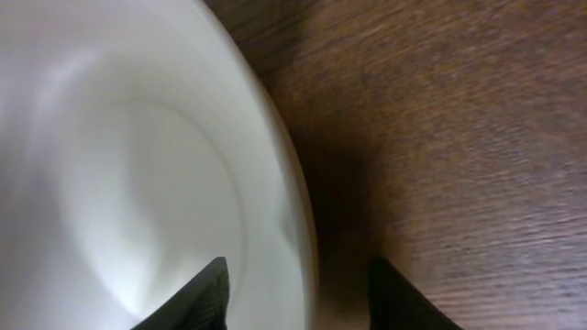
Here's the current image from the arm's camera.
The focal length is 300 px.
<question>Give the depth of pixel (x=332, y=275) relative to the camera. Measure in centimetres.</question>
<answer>10.6 centimetres, roughly.</answer>
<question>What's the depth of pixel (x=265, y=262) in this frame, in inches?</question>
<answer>The camera is 4.5 inches from pixel (x=265, y=262).</answer>
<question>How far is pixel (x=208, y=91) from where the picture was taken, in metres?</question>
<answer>It's roughly 0.118 metres from the lens.</answer>
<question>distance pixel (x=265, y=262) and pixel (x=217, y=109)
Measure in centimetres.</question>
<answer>Roughly 6.3 centimetres.</answer>
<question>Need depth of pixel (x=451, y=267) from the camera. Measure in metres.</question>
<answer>Depth: 0.091 metres.</answer>
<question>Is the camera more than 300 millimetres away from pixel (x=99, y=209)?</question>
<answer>no</answer>
